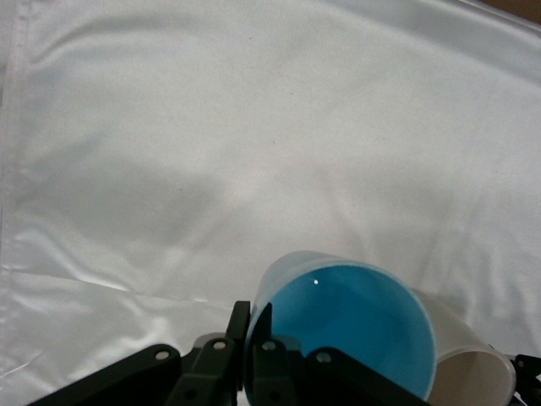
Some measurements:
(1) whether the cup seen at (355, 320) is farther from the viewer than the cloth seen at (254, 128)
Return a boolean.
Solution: false
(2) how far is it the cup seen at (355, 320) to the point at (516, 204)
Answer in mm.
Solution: about 275 millimetres
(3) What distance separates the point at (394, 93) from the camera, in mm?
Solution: about 313 millimetres
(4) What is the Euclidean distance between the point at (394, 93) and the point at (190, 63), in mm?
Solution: about 193 millimetres
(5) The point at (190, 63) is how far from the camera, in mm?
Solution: about 295 millimetres
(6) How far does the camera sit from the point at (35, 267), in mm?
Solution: about 333 millimetres
